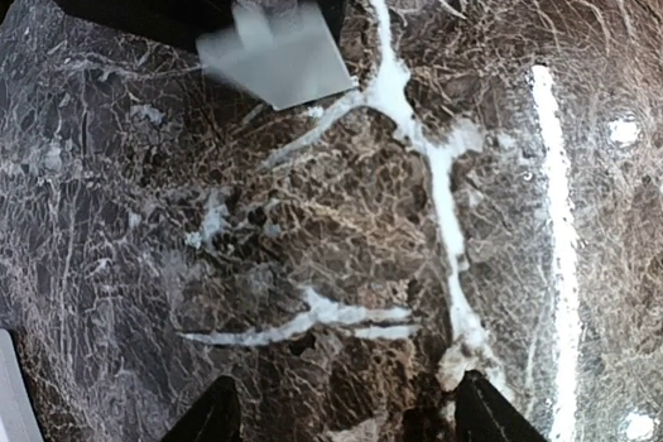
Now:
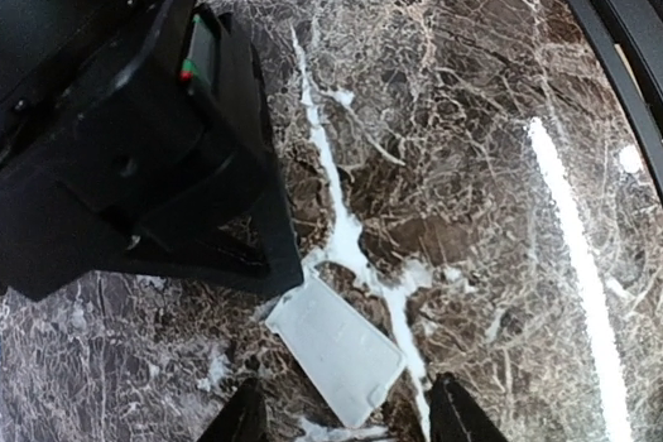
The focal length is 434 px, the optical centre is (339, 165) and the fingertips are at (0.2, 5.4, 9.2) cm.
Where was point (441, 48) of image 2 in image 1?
out of view
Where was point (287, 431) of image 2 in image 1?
[288, 304]
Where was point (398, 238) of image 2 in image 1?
[450, 92]
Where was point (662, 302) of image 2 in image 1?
out of view
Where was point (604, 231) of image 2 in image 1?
[662, 133]
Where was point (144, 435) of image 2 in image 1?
[111, 299]
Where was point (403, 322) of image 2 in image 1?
[446, 187]
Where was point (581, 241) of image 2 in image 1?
[640, 138]
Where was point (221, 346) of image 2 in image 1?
[222, 194]
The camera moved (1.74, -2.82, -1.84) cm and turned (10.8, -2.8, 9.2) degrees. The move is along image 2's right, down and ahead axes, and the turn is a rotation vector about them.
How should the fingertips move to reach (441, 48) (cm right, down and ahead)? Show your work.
Same point in image 1: out of view, so can't triangulate
Estimated depth ≈ 16.5 cm
Right of the camera ≈ 4.1 cm
Down from the camera ≈ -4.7 cm
Offset = (right, down, depth) − fingertips = (4.1, -4.7, 16.5) − (0.2, 5.4, 9.2) = (3.9, -10.1, 7.3) cm
Between the fingers? no
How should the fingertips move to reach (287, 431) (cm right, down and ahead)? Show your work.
Same point in image 1: (288, 304)
Lens distortion: too large to triangulate
Estimated depth ≈ 13.0 cm
Right of the camera ≈ -1.8 cm
Down from the camera ≈ 9.2 cm
Offset = (right, down, depth) − fingertips = (-1.8, 9.2, 13.0) − (0.2, 5.4, 9.2) = (-2.0, 3.8, 3.8) cm
Between the fingers? no
